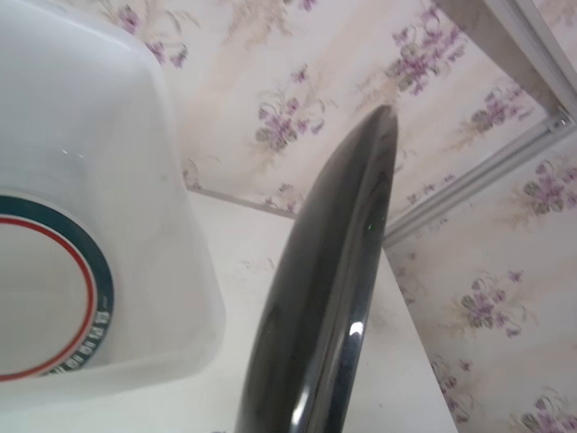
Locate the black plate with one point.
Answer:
[326,293]

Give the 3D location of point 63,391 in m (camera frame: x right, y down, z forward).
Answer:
(-0.113, 0.082, 0.160)

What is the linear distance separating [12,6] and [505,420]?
0.893m

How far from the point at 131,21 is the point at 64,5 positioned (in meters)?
0.068

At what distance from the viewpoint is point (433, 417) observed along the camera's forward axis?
0.613 meters

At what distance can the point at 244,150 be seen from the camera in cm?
55.0

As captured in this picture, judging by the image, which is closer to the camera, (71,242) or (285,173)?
(71,242)

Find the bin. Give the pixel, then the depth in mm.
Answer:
(15, 72), 313 mm

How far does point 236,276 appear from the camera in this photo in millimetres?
482

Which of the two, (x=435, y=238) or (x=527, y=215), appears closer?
(x=527, y=215)

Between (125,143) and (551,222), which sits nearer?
(125,143)

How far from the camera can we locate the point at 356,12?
0.453m

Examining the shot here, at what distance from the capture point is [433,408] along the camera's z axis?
2.070 feet

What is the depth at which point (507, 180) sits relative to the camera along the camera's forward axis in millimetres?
755

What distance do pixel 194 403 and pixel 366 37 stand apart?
452 millimetres

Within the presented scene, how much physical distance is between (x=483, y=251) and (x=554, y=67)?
1.096 feet

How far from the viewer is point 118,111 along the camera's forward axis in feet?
1.213

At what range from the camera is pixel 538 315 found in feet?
2.232

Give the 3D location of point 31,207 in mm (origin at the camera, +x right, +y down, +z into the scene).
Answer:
(-250, -8, 320)
